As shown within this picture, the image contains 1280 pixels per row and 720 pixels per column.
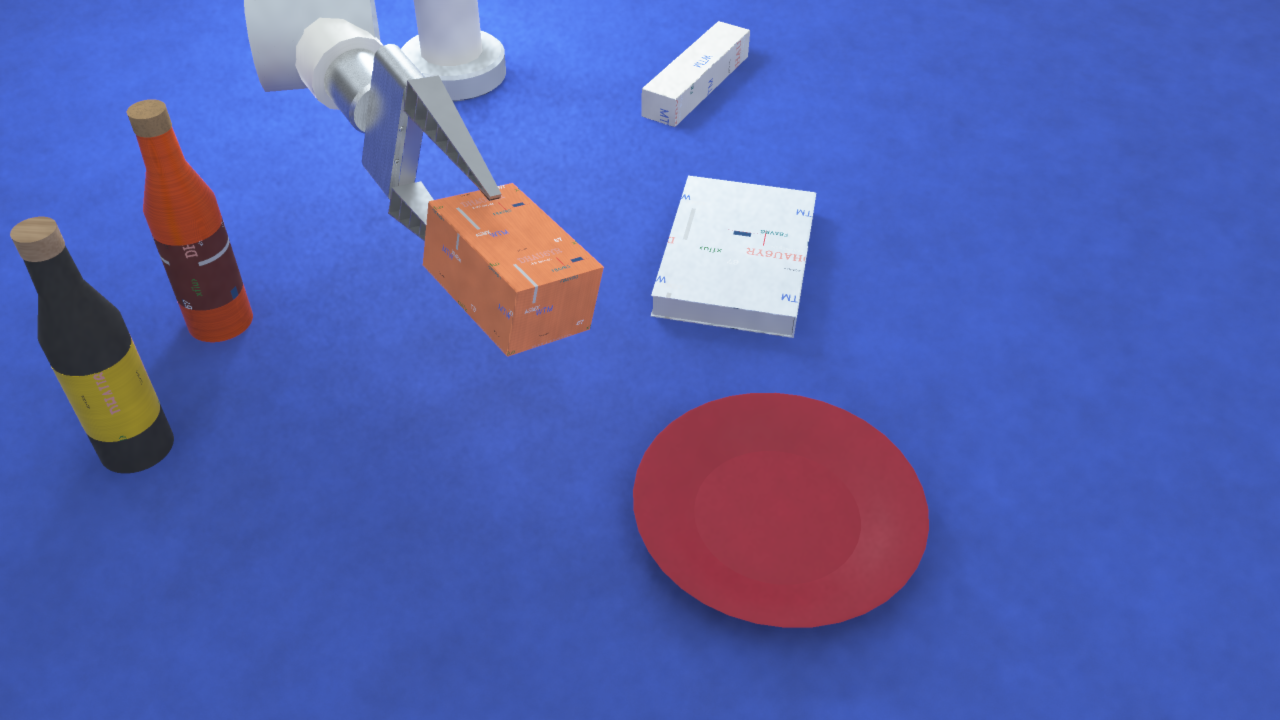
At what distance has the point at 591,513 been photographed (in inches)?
34.14

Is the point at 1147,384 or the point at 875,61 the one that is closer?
the point at 1147,384

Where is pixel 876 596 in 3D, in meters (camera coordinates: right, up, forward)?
(0.175, -0.175, 0.789)

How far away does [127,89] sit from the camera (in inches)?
52.11

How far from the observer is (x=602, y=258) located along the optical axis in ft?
3.61

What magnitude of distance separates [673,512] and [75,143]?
86.4 centimetres

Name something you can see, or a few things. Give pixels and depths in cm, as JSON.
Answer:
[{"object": "box", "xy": [695, 74], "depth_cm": 129.4}]

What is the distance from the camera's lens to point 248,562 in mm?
829

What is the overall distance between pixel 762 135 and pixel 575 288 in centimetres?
54.3

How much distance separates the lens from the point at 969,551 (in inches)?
33.31

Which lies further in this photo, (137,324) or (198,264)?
(137,324)

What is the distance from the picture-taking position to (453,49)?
1.29 meters

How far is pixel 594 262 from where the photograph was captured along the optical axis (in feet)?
2.69

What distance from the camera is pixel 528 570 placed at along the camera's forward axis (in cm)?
82.7

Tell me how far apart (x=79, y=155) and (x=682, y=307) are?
0.73 metres

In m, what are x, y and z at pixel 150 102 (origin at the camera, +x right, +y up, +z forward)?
(-0.399, 0.210, 0.871)

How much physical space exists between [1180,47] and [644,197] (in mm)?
807
